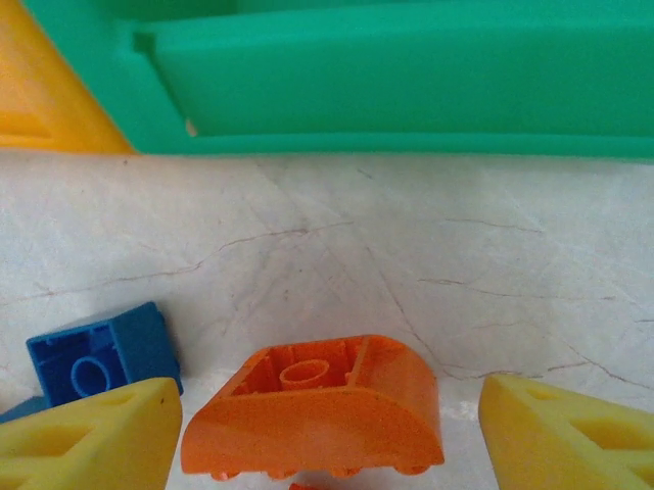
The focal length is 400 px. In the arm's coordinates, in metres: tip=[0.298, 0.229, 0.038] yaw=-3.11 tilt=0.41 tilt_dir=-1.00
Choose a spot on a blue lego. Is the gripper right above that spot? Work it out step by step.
Blue lego: at (94, 357)
Where the gripper would land: (328, 397)
Offset right in the image ≈ -0.069 m
Offset up in the image ≈ 0.002 m
Image right, in the arm's axes = (cos(yaw), sin(yaw)) = (cos(-3.11), sin(-3.11)) = (-1.000, -0.032)
Image up, in the arm's axes = (-sin(yaw), cos(yaw)) = (0.032, -1.000)
Move = offset right · image right + offset up · image up = -0.069 · (-1.000, -0.032) + 0.002 · (0.032, -1.000) = (0.069, 0.000) m
Goal = tip + move = (0.298, 0.229) + (0.069, 0.000) = (0.367, 0.229) m
Length of the move = √(0.069² + 0.000²) = 0.069 m
Lined up (within 0.02 m)? 0.069 ≥ 0.02, so no
